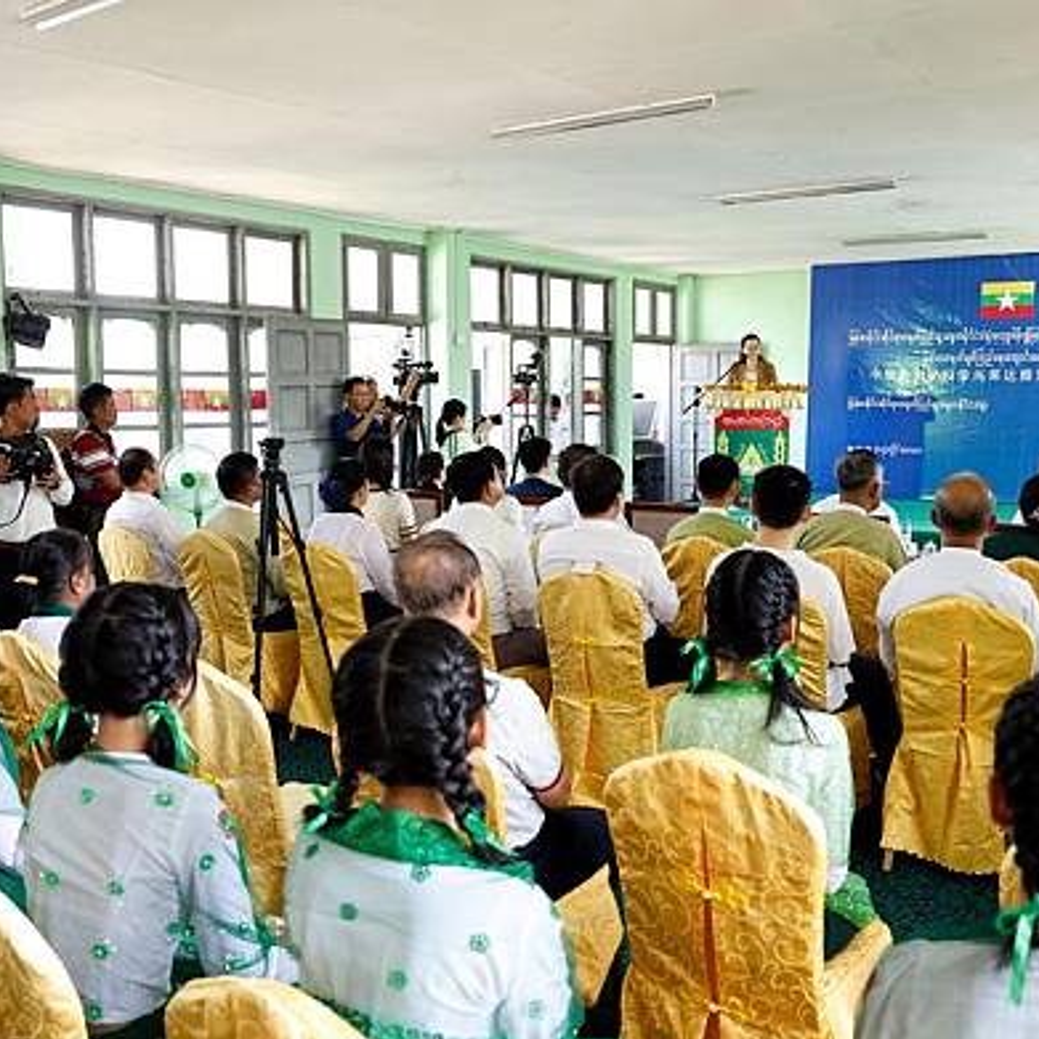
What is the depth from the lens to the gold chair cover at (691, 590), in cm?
419.5
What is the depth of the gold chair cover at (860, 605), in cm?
408.6
